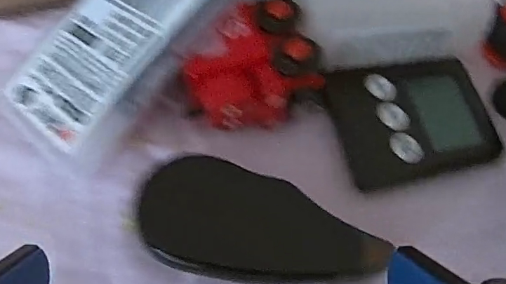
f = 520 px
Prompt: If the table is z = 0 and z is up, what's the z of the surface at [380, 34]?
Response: Its height is 1.1 inches.

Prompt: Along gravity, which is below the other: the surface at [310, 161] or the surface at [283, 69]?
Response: The surface at [310, 161] is lower.

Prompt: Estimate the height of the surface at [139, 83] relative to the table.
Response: It's 1.1 inches up.

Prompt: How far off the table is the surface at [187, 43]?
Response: It's 1.2 inches up.

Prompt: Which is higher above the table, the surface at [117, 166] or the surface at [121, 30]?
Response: It's the surface at [121, 30].

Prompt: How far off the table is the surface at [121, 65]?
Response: Its height is 1.1 inches.

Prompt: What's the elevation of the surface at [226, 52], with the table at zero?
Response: It's 1.0 inches up.

